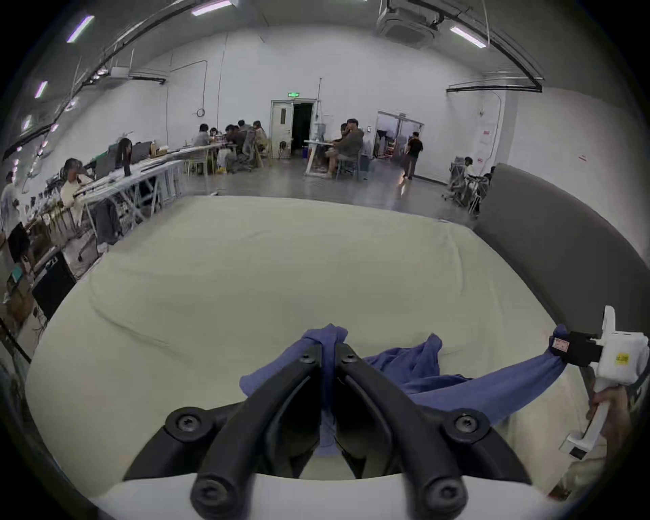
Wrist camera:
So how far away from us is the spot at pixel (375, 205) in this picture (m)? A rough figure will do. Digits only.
2.77
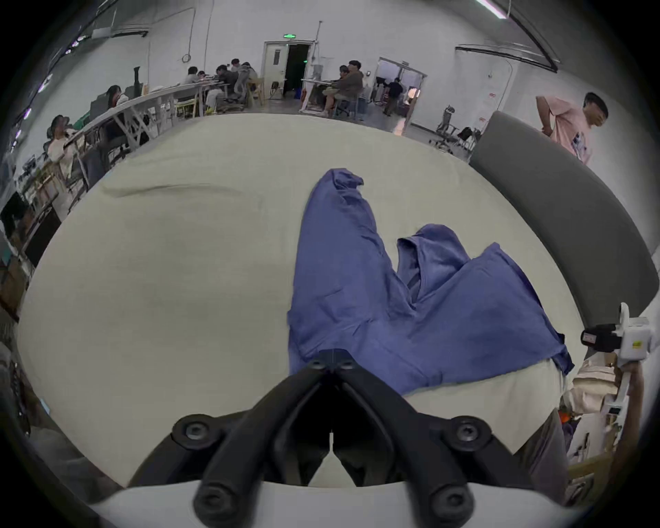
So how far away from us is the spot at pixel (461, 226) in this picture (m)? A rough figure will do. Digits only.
0.43
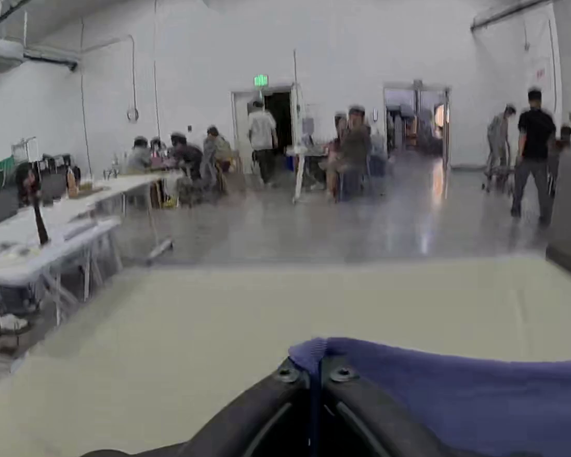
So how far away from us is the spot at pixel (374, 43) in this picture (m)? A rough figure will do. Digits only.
5.67
